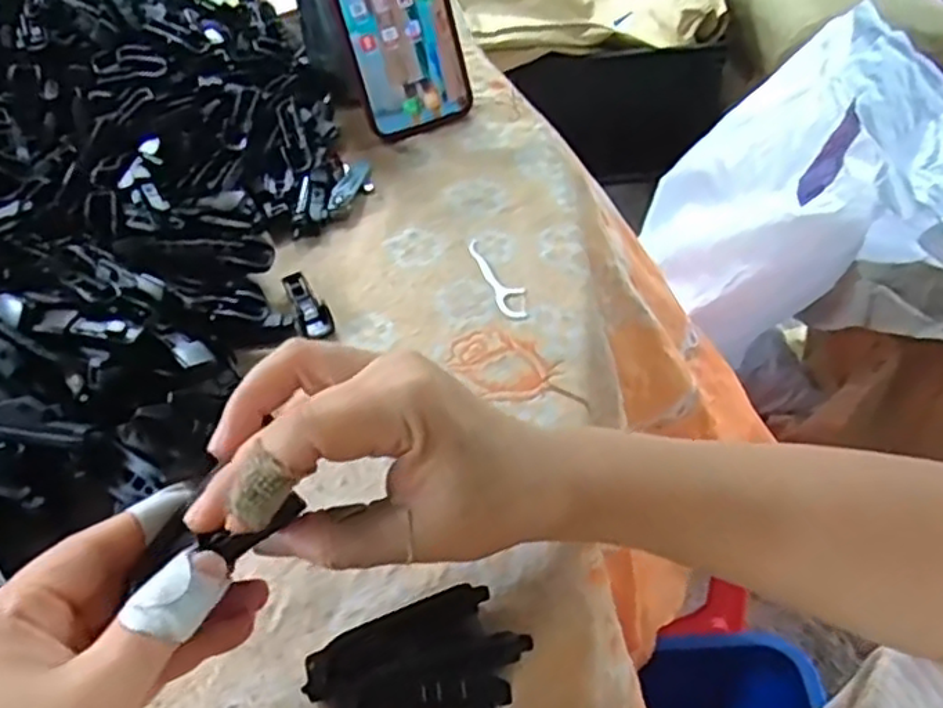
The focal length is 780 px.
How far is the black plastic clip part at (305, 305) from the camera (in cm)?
42.9
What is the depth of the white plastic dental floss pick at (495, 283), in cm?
43.8
